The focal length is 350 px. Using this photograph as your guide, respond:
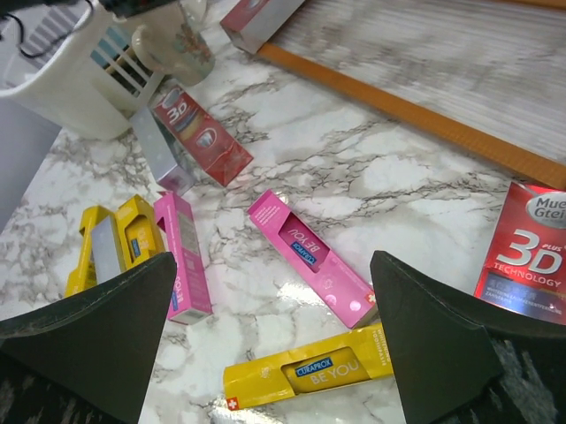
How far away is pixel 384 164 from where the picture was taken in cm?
36.2

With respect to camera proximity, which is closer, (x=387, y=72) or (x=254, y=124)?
(x=387, y=72)

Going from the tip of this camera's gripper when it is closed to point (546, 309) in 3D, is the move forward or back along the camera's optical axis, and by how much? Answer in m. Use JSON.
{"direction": "forward", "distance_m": 0.073}

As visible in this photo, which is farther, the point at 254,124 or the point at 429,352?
the point at 254,124

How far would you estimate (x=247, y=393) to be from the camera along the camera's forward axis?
0.287 metres

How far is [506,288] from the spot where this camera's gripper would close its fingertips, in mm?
184

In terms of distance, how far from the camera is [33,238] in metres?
0.607

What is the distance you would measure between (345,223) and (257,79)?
280 mm

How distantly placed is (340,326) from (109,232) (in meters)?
0.316

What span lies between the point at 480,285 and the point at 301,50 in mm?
398

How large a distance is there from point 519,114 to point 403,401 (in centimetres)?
31.6

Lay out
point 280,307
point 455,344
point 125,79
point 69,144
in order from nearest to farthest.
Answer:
point 455,344, point 280,307, point 125,79, point 69,144

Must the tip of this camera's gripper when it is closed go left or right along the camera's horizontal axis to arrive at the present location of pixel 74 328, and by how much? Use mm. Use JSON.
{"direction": "left", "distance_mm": 42}

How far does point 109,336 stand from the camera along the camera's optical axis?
9.4 cm

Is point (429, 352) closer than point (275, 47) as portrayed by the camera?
Yes

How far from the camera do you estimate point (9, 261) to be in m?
0.612

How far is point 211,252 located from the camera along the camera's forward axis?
1.361ft

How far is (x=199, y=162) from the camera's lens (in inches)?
16.79

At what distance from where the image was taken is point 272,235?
0.347 meters

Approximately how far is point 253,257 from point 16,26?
26.83 inches

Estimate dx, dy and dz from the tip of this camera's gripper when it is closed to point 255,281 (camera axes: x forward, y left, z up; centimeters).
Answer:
(22.3, 2.6, -5.3)

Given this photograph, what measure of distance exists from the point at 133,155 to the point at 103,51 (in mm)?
159

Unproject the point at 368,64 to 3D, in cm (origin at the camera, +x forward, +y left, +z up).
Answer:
(42.9, -10.3, 18.5)

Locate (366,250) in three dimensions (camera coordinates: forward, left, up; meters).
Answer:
(0.332, -0.078, -0.035)

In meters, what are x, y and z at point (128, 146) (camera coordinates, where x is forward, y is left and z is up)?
(0.593, 0.269, 0.116)

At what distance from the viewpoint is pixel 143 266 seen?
4.80 inches

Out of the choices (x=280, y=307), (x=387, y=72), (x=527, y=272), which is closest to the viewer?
(x=527, y=272)
